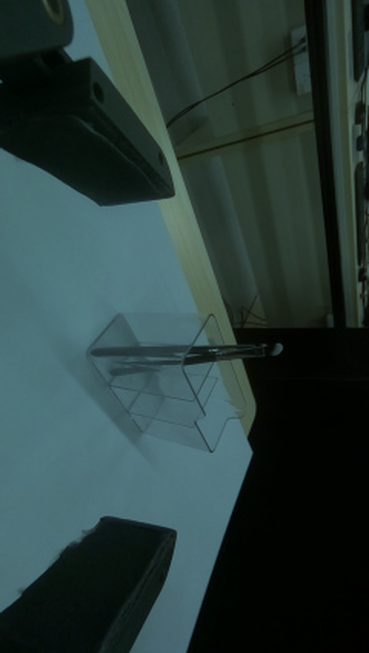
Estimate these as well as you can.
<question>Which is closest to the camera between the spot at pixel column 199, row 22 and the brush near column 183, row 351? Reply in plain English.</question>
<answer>The brush near column 183, row 351, it seems.</answer>
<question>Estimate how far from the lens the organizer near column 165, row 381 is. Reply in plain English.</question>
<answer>10.2 inches or so.</answer>
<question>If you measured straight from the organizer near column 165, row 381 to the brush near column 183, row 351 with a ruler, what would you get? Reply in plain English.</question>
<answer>It's about 1.2 inches.</answer>
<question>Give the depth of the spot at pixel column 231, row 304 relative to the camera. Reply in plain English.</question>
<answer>Looks like 84.0 inches.</answer>
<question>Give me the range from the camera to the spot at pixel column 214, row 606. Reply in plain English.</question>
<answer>Depth: 32.2 inches.</answer>
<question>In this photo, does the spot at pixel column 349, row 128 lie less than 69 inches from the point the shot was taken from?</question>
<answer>yes</answer>
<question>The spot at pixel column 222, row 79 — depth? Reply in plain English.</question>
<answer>About 46.1 inches from the camera.</answer>
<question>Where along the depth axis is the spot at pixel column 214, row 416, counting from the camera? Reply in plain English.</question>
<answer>It's about 13.4 inches away.</answer>
